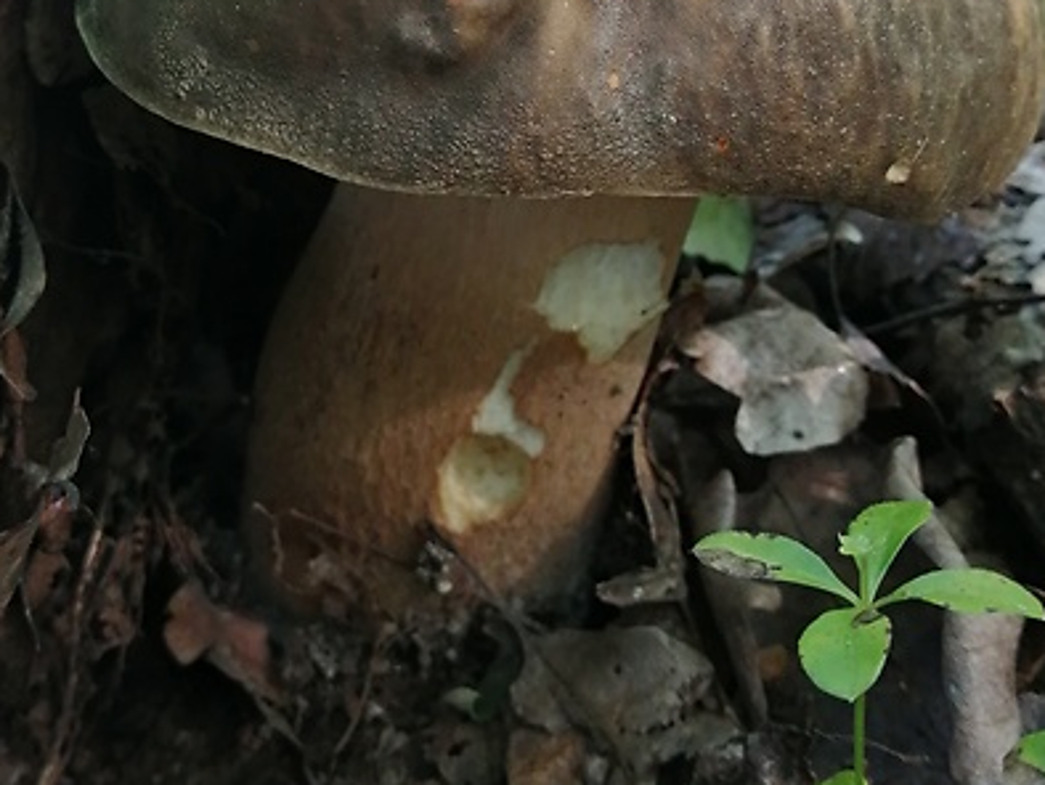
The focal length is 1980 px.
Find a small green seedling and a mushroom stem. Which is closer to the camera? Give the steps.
Small green seedling: pixel (860, 627), depth ≈ 20.7 cm
Mushroom stem: pixel (452, 391), depth ≈ 28.8 cm
Depths: 20.7 < 28.8
Closer to the camera: small green seedling
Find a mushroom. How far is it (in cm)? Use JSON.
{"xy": [537, 78], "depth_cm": 22.5}
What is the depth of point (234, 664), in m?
0.289
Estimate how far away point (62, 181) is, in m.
0.292
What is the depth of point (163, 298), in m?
0.309
